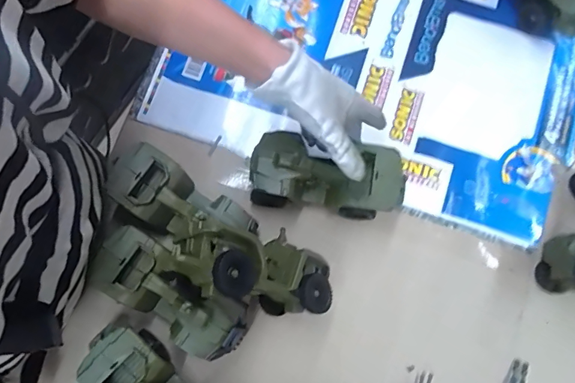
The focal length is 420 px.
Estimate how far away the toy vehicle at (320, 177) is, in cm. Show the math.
Endpoints: (249, 164), (405, 186)
True size ≈ 19.1 cm
Size in pixels = sqrt((405 - 249)^2 + (186 - 164)^2) = 158 px
Distance = focal length * true size / size in pixels = 420 * 19.1 / 158 = 50.8 cm
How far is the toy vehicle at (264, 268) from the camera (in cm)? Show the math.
Endpoints: (177, 261), (329, 267)
True size ≈ 16.0 cm
Size in pixels = sqrt((329 - 177)^2 + (267 - 261)^2) = 152 px
Distance = focal length * true size / size in pixels = 420 * 16.0 / 152 = 44.2 cm
